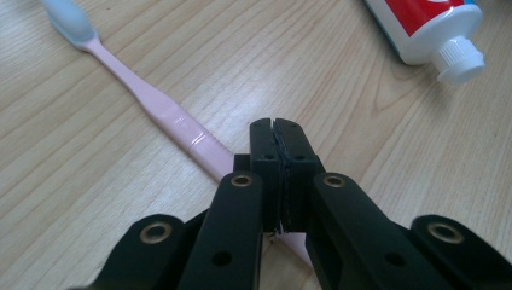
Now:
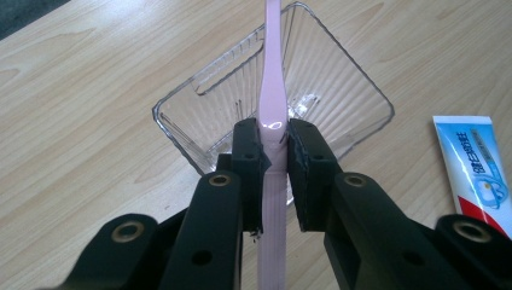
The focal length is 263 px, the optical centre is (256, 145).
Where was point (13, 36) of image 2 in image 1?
out of view
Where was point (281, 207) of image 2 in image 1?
moved
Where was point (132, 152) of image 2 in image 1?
out of view
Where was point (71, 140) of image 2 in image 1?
out of view
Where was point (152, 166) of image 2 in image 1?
out of view
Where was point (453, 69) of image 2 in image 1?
out of view
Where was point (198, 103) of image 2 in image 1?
out of view
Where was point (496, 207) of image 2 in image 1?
out of view
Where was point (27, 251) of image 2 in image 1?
out of view
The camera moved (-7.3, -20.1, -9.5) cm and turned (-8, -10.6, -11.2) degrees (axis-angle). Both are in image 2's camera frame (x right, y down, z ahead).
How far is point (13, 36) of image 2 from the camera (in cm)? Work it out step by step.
Match in image 1: out of view, so can't triangulate
Estimated depth ≈ 27.4 cm
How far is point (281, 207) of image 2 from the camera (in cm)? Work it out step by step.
Match in image 1: it moved, so can't triangulate
Estimated depth ≈ 10.0 cm
